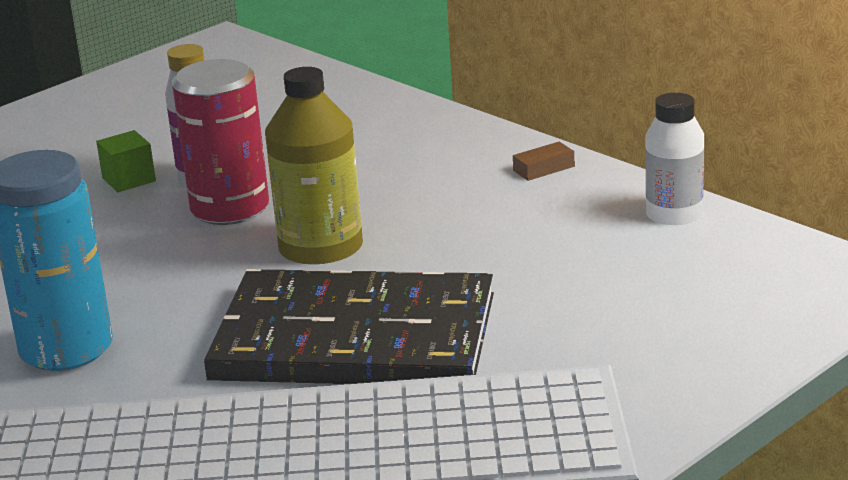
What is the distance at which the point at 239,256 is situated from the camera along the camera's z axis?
139.2 centimetres

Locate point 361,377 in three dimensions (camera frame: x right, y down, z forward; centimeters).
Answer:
(-4.3, 9.5, 121.5)

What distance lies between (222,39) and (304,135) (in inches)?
20.07

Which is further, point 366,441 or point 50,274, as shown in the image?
point 50,274

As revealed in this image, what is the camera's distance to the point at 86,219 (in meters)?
1.22

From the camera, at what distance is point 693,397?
1178 millimetres

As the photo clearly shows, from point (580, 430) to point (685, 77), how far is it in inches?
32.10

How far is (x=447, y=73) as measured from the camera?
405.2 centimetres

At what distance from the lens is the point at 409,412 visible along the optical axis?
1.16 m

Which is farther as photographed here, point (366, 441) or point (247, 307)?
point (247, 307)

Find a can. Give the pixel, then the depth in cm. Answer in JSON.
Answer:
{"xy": [221, 141], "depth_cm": 140.2}

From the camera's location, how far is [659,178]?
1.38 meters

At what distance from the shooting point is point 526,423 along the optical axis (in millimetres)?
1133

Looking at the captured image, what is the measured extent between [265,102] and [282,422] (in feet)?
1.85

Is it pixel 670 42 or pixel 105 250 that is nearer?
pixel 105 250

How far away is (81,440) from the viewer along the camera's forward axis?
3.768ft

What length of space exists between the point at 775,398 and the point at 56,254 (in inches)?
19.52

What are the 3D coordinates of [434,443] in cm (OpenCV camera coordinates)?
(0.7, 13.0, 112.5)

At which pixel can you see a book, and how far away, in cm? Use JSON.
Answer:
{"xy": [351, 326], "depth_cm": 125.4}
